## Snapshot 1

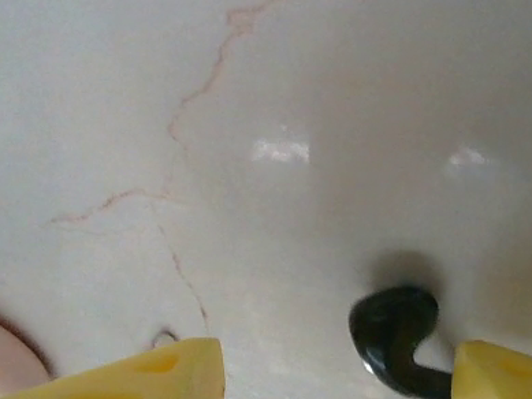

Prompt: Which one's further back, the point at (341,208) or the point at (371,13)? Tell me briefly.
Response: It's the point at (341,208).

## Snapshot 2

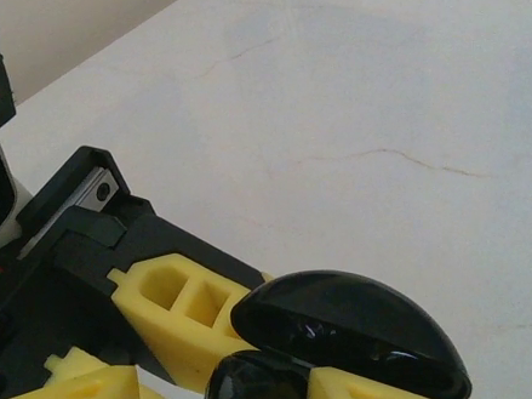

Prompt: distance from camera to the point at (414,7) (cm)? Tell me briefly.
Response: Somewhere near 48.9cm.

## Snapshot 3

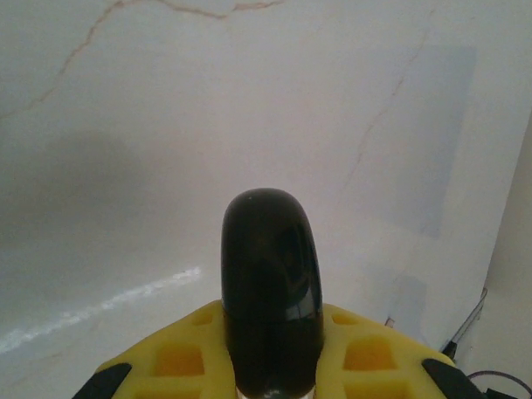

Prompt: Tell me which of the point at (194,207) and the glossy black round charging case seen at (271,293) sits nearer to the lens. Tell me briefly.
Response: The nearer one is the glossy black round charging case seen at (271,293).

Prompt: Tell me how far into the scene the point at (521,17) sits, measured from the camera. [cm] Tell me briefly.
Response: 39.3cm, roughly.

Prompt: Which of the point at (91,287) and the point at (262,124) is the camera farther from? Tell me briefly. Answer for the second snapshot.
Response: the point at (262,124)

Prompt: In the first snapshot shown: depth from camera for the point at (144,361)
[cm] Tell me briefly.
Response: Maybe 8.5cm.

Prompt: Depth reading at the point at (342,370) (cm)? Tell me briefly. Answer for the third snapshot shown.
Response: 6.0cm from the camera.

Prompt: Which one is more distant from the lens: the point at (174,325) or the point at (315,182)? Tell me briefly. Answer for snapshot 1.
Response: The point at (174,325), it's more distant.

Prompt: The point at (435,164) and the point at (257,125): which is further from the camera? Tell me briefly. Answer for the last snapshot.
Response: the point at (435,164)

